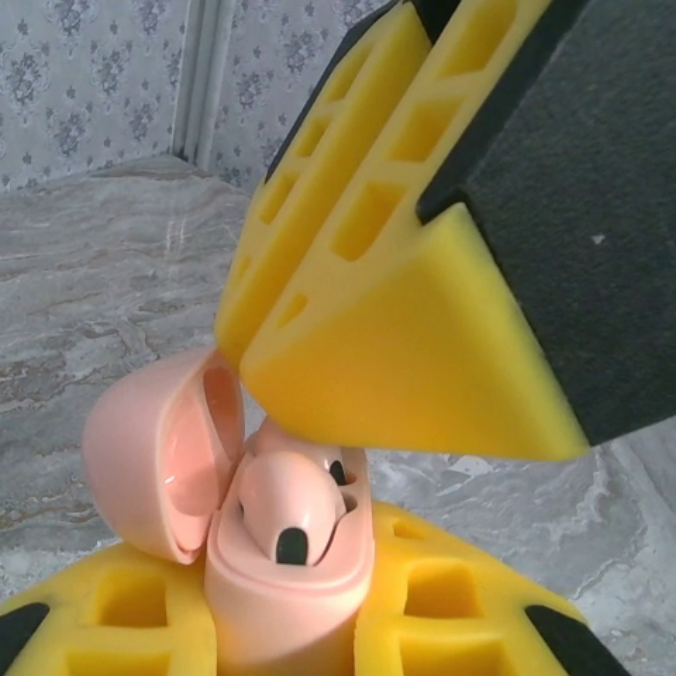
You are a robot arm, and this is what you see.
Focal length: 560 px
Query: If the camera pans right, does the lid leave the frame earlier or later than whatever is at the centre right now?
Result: earlier
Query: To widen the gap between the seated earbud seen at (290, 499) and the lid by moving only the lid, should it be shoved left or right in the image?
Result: left
